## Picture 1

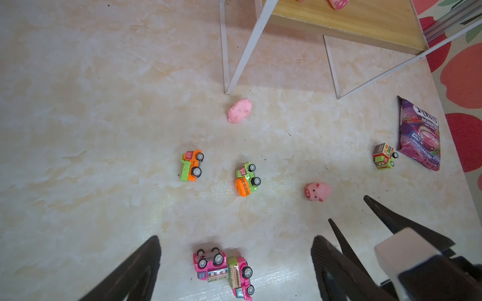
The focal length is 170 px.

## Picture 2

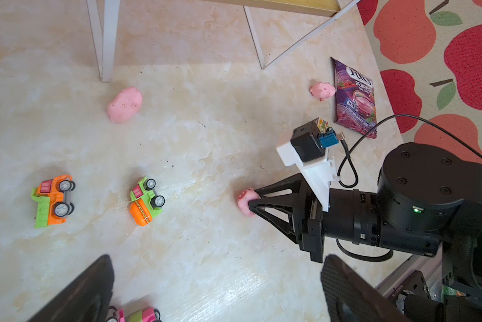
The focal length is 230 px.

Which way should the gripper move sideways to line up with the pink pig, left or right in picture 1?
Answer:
right
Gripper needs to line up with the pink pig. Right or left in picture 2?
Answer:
left
